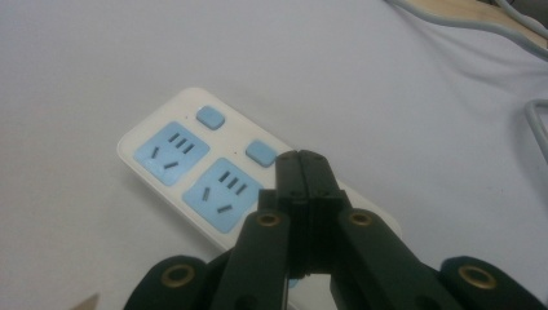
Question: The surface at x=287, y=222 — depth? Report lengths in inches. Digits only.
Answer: 2.8

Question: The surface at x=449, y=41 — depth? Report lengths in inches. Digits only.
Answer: 10.9

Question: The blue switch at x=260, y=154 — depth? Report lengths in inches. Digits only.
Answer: 6.6

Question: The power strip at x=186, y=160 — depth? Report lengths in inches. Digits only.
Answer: 6.5

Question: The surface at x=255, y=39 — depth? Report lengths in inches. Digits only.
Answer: 10.3

